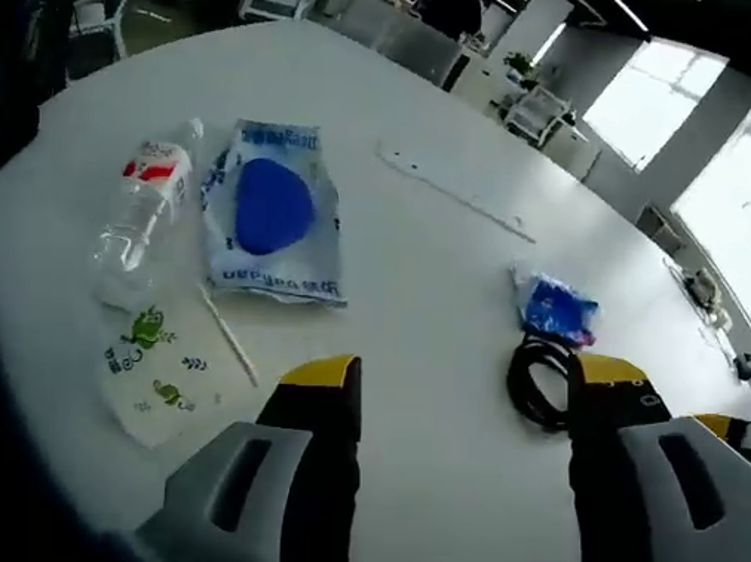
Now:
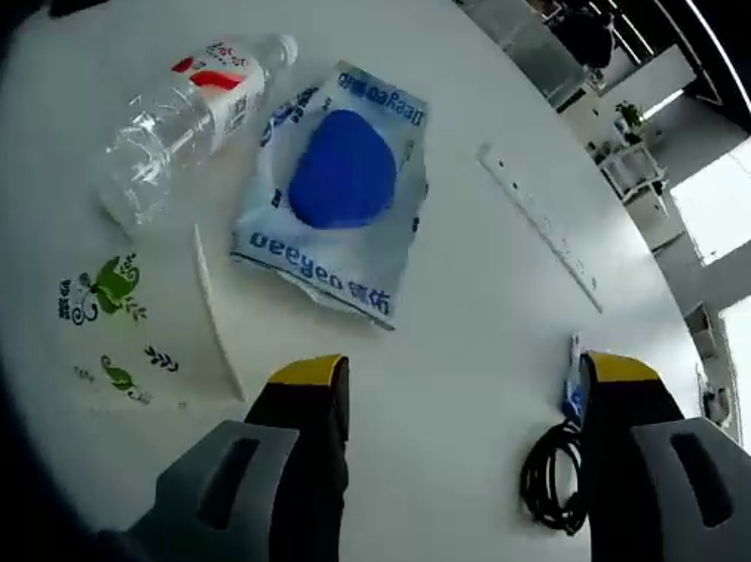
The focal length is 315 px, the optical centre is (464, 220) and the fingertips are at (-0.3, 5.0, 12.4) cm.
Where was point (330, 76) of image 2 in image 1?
[234, 136]
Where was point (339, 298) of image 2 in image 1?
[298, 295]
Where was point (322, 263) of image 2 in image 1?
[278, 275]
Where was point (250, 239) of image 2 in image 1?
[222, 275]
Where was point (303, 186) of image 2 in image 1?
[245, 227]
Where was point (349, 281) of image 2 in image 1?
[303, 281]
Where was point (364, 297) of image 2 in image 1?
[317, 288]
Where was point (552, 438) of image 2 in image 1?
[526, 354]
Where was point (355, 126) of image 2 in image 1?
[267, 168]
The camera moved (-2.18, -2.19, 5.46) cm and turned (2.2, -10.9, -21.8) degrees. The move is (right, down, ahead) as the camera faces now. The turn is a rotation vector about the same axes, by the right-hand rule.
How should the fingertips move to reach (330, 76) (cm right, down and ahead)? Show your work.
Same point in image 1: (234, 136)
Lens distortion: too large to triangulate
Depth ≈ 23.9 cm
Right of the camera ≈ -11.9 cm
Down from the camera ≈ -12.7 cm
Offset = (right, down, depth) - fingertips = (-11.9, -12.7, 23.9) - (-0.3, 5.0, 12.4) = (-11.6, -17.7, 11.5) cm
Between the fingers? no
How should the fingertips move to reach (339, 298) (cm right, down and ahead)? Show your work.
Same point in image 1: (298, 295)
Lens distortion: too large to triangulate
Depth ≈ 15.6 cm
Right of the camera ≈ -6.8 cm
Down from the camera ≈ 4.2 cm
Offset = (right, down, depth) - fingertips = (-6.8, 4.2, 15.6) - (-0.3, 5.0, 12.4) = (-6.5, -0.8, 3.2) cm
Between the fingers? no
